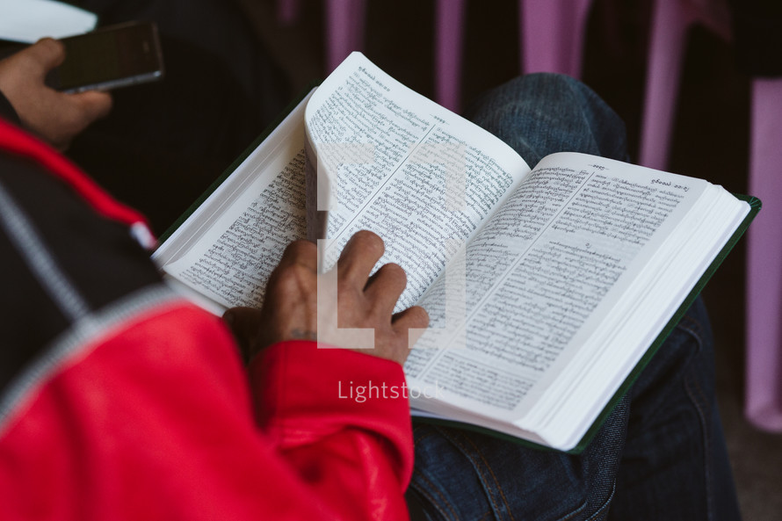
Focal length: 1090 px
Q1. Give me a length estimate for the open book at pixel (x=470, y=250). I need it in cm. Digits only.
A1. 28.0

